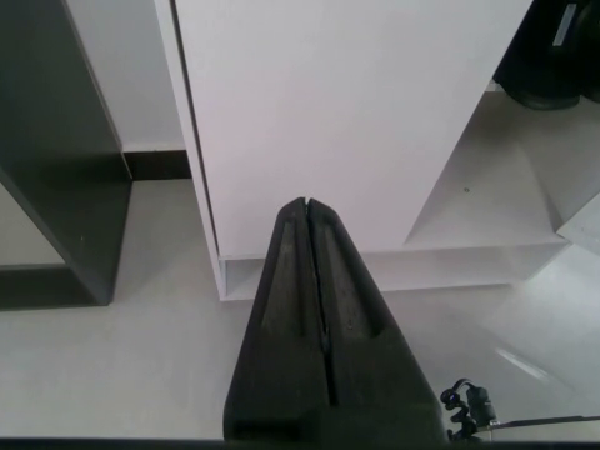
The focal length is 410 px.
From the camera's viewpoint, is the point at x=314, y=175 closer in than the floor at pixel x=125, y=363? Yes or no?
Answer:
yes
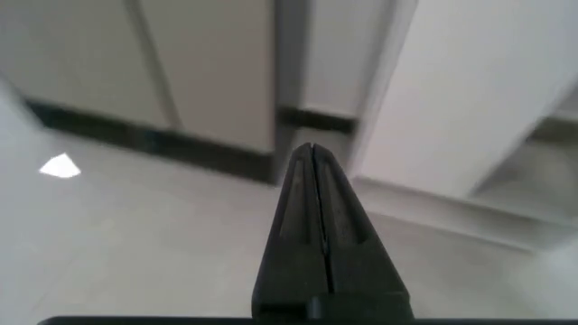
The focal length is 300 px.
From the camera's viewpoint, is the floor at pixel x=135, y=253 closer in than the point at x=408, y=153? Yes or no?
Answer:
no
